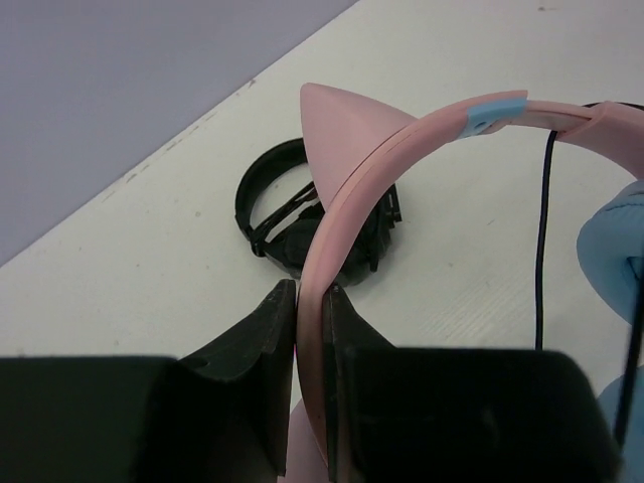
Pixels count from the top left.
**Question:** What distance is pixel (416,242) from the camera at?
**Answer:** 40.7 cm

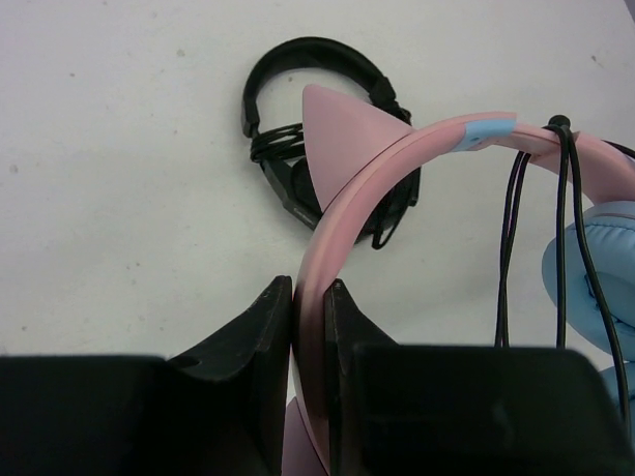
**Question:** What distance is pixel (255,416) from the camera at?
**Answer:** 6.7 cm

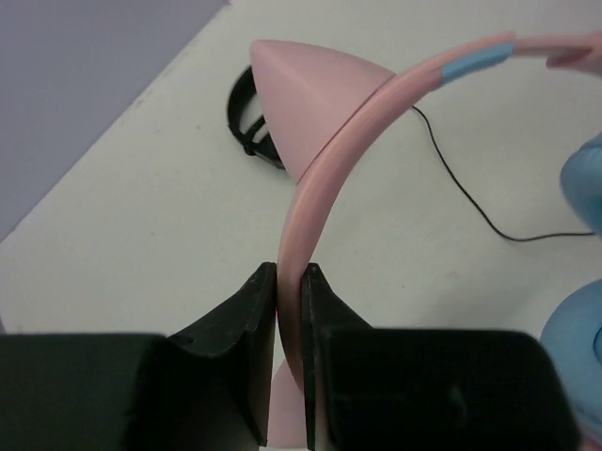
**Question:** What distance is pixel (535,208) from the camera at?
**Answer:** 38.7 cm

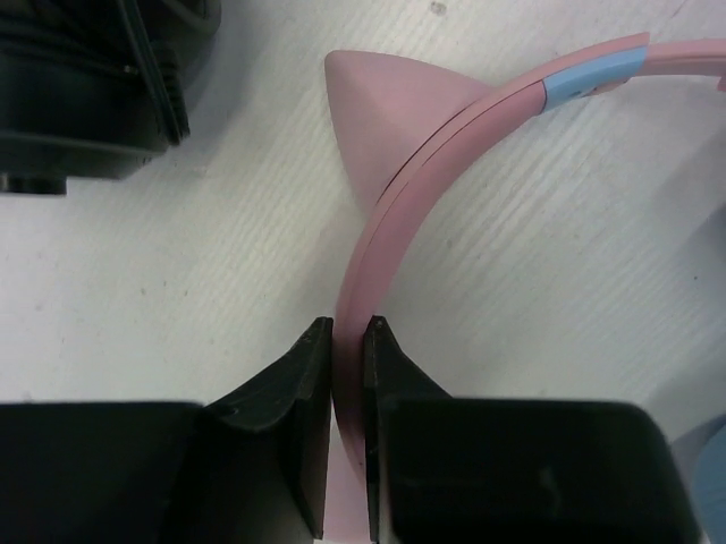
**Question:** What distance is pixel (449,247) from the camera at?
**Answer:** 15.2 cm

